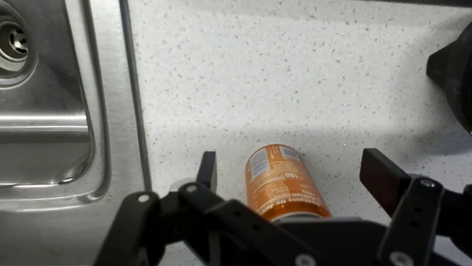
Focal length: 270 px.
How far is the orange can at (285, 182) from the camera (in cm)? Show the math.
Actual span ≈ 5.2 cm
Edge pixels: (246, 185), (312, 180)
Span in pixels = √((312 - 246)² + (185 - 180)²) = 66 px
Depth = focal length × actual span / span in pixels = 270 × 5.2 / 66 = 21.3 cm
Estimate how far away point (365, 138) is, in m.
0.25
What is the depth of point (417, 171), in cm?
26.3
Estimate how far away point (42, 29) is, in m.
0.34
